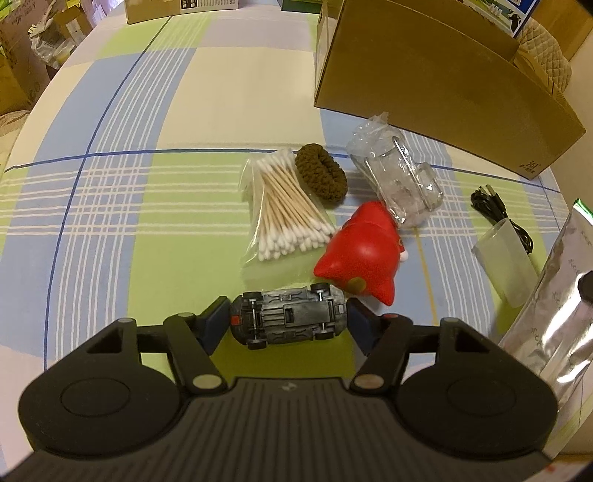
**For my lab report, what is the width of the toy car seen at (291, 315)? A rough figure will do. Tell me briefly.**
3cm wide.

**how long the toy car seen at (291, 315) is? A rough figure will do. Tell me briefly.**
Maybe 6cm.

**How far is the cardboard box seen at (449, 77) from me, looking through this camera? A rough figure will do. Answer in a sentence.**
That's 18cm.

